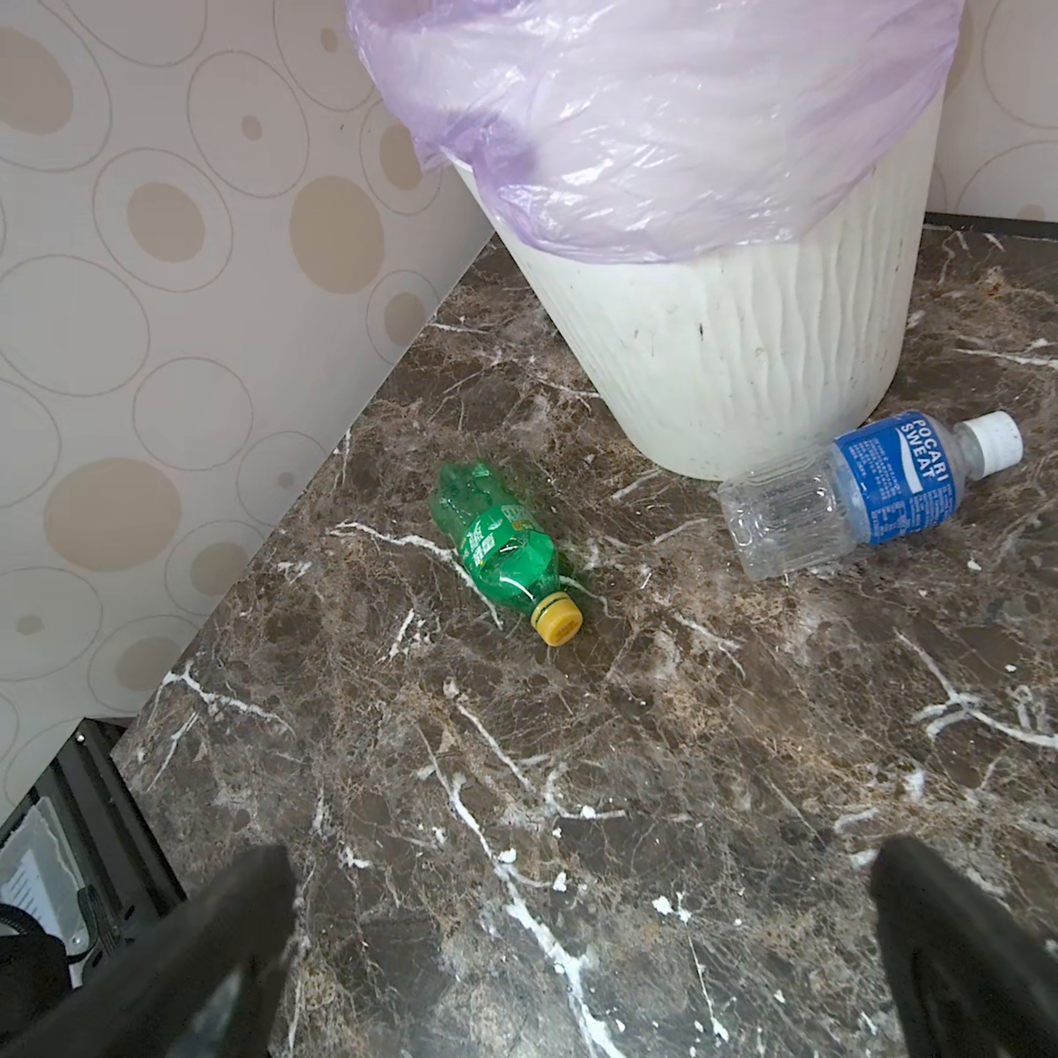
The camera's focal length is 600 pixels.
Query: Suppose someone pokes the bottle seen at <867, 489> so it slides right in the picture; does it go away from the centre or toward the centre of the frame?
Options: toward the centre | away from the centre
Result: away from the centre
Query: From the camera's own point of view, is the bottle seen at <867, 489> toward its left or right?
Options: left | right
Result: right
Query: If the yellow cap seen at <558, 619> were turned to face toward the white cap seen at <998, 433>, which way would it face in the image, left or right?
Options: left | right
Result: right
